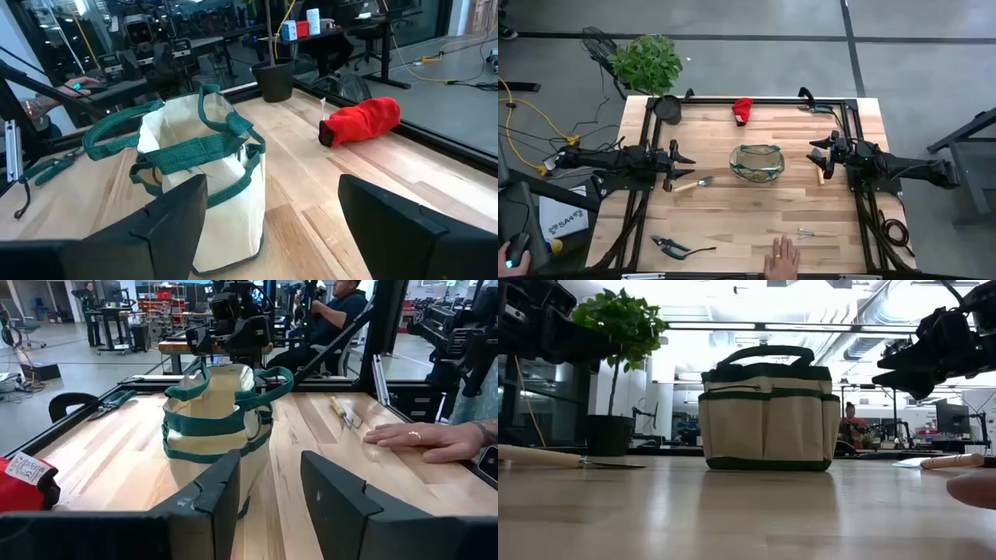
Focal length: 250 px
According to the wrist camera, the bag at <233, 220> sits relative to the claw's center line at 8.6 centimeters down.
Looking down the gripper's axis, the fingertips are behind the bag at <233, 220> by 8.2 centimeters.
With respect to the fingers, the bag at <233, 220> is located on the left.
